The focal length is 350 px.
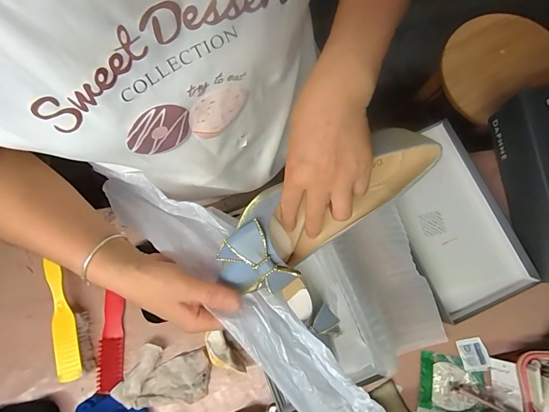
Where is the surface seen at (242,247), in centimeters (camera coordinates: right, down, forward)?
(-3.0, 3.9, 32.9)

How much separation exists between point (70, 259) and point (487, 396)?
612mm

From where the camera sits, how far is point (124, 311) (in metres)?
0.574

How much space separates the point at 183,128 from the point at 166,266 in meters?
0.130

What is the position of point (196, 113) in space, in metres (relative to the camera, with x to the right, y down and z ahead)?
(-0.065, -0.077, 0.290)

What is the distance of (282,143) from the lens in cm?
43.7

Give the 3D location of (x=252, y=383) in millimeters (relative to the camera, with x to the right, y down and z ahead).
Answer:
(-34, 281, 552)

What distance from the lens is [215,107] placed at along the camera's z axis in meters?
0.297

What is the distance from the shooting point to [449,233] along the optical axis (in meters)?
0.601

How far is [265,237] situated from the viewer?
0.331 m

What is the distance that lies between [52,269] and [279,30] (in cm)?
50.6

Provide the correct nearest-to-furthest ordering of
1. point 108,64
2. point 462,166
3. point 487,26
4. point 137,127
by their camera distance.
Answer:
1. point 108,64
2. point 137,127
3. point 462,166
4. point 487,26

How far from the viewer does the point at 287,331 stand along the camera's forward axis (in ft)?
1.214

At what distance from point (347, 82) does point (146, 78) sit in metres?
0.159

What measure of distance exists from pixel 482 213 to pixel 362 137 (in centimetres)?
40.9

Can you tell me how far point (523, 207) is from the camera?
22.53 inches

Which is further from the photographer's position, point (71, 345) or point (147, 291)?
point (71, 345)

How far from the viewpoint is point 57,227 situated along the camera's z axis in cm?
33.4

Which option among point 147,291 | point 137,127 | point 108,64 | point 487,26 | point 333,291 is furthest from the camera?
point 487,26

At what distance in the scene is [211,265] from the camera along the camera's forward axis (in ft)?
1.171

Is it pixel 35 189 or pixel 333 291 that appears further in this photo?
pixel 333 291

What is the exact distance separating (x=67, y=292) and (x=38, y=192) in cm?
29.2
